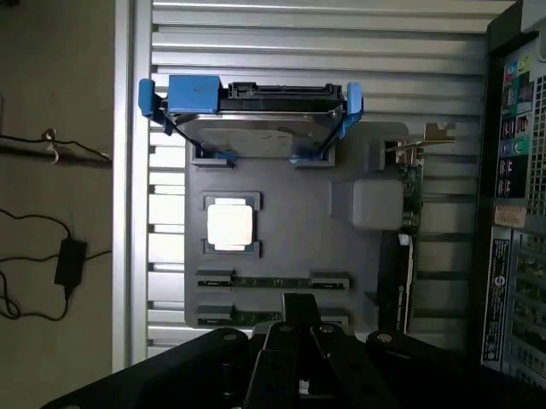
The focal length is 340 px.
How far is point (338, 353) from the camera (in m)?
0.09
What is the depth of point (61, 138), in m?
1.18
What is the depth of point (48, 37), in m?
1.17
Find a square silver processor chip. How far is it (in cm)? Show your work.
Location: (230, 226)
Opposite edges: (230, 204), (230, 250)
Span in the image = 250 - 204 = 46 px
True span: about 4.5 cm
Depth = focal length * true span / span in the image = 340 * 4.5 / 46 = 33.3 cm
